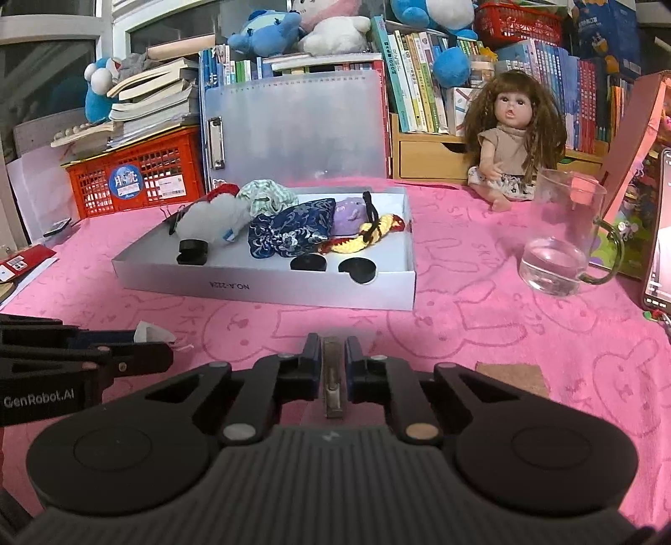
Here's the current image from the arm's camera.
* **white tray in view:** true
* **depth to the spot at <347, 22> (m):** 0.489
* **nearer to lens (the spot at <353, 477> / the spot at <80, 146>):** spot at <353, 477>
